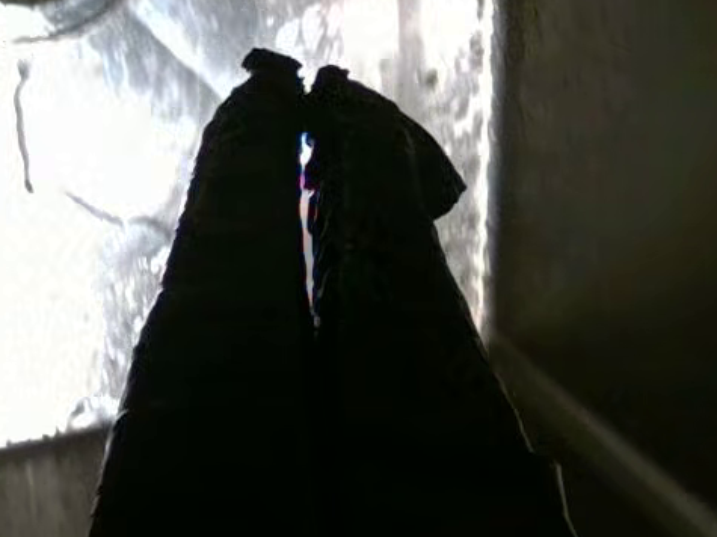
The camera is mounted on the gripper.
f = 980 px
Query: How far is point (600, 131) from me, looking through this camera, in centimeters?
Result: About 43.0 cm from the camera.
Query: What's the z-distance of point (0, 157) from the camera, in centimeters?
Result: Looks like 44.7 cm.
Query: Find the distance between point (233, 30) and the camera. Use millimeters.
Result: About 462 mm from the camera.
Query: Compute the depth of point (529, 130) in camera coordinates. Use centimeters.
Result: I'd say 47.7 cm.
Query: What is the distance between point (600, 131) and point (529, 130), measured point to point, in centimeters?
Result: approx 5.2 cm
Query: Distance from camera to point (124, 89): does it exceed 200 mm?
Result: yes
